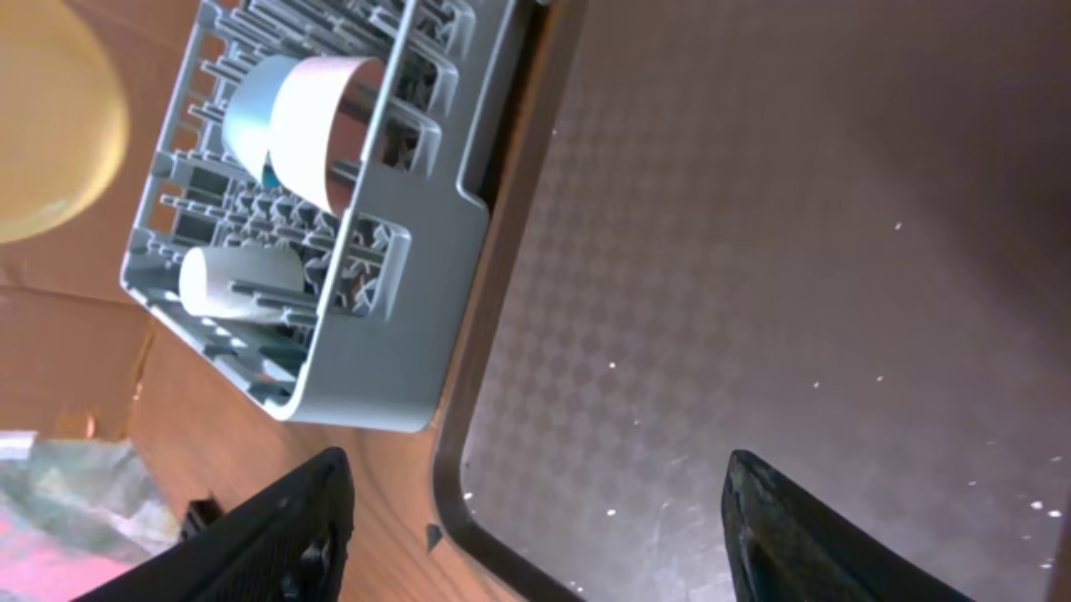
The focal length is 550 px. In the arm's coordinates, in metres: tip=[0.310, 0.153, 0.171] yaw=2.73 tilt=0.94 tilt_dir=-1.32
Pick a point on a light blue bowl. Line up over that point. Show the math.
Light blue bowl: pixel (246, 117)
Spot straight below the gripper: (805, 468)
Error right in the picture ~ -0.351 m
Error up in the picture ~ 0.256 m
Picture right, in the arm's axes = (cos(yaw), sin(yaw)) = (cos(2.73), sin(2.73)) = (-0.916, 0.400)
Picture up, in the arm's axes = (-sin(yaw), cos(yaw)) = (-0.400, -0.916)
Move = error right * picture right + error up * picture up = -0.351 * (-0.916, 0.400) + 0.256 * (-0.400, -0.916) = (0.219, -0.375) m
New position = tip + move = (0.310, 0.153) + (0.219, -0.375) = (0.529, -0.222) m
Distance to move = sqrt(0.219**2 + (-0.375)**2) = 0.434 m
Lined up to begin with (within 0.02 m)? 0.434 >= 0.02, so no
